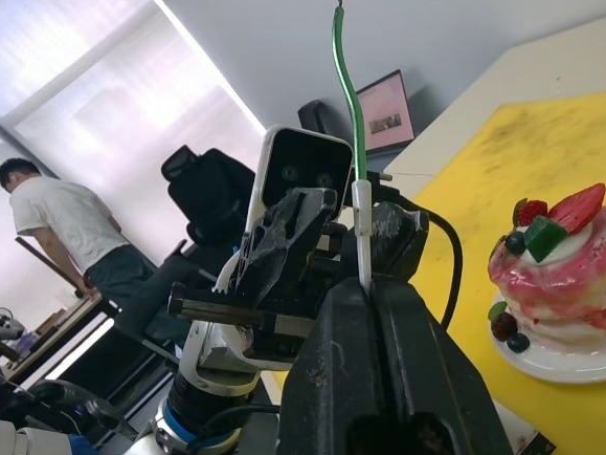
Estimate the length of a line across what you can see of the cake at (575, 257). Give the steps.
True size ≈ 9.5 cm
Edge pixels: (575, 194), (575, 351)
Apparent size = 351 - 194 = 157 px
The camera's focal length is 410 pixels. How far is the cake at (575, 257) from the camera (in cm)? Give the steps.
Distance = focal length × true size / apparent size = 410 × 9.5 / 157 = 24.8 cm
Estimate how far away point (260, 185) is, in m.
0.214
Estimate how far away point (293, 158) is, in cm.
21.3
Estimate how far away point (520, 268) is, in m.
0.249
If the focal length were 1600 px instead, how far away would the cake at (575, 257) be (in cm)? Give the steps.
Distance = focal length × true size / apparent size = 1600 × 9.5 / 157 = 96.8 cm
